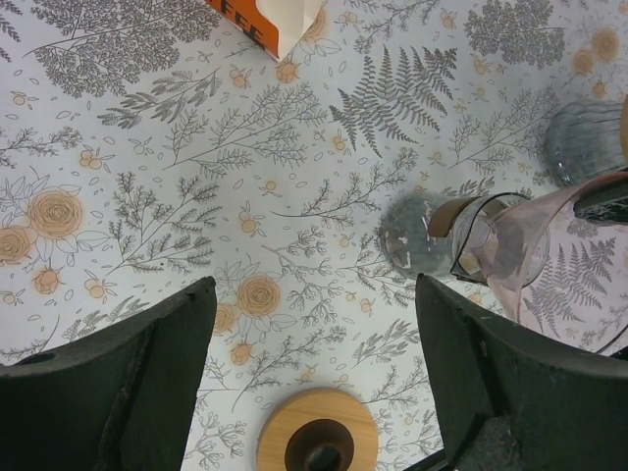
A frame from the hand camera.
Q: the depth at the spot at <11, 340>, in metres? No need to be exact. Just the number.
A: 0.31
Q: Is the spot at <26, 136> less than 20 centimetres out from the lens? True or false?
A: false
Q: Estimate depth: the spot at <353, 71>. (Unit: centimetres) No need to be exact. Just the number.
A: 37
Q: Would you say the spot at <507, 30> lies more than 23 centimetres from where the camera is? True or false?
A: true
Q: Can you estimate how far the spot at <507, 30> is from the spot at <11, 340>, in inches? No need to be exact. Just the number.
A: 22
